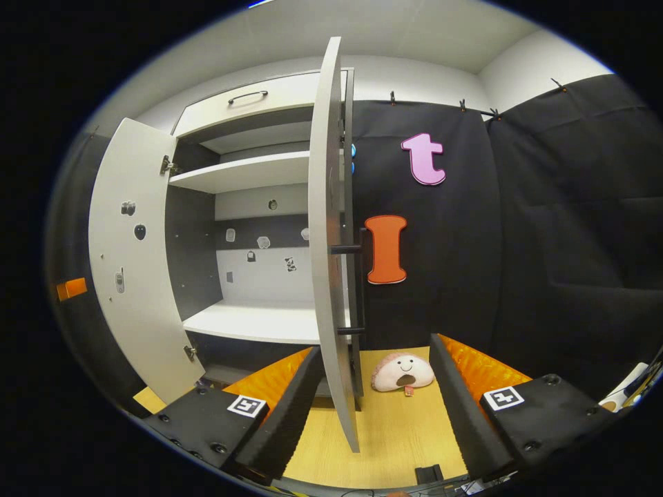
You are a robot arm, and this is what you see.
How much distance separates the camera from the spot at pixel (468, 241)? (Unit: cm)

76.1 centimeters.

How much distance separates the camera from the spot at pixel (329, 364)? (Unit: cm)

19.1 centimeters.

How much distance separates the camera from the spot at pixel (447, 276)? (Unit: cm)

78.6 centimeters.

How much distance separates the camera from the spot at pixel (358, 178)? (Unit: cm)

81.5 centimeters.

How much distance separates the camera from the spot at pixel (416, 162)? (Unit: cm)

77.9 centimeters.

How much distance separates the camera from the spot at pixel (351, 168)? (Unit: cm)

40.7 centimeters.

